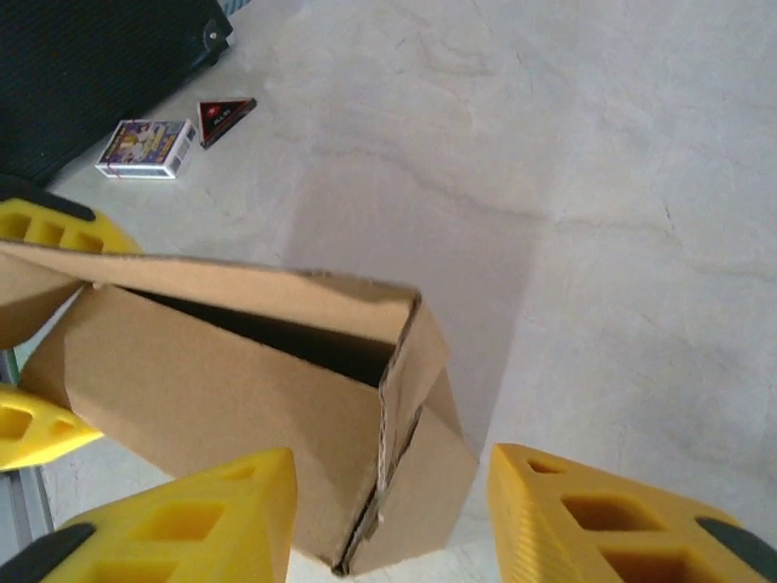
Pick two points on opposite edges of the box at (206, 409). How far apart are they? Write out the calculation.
Actual size ≈ 16.5 cm
Opposite edges: (31, 391), (462, 437)
Size in the image = √((462 − 31)² + (437 − 391)²) = 433 px
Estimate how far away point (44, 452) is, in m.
0.166
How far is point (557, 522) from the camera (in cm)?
6.3
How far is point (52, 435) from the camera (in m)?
0.165
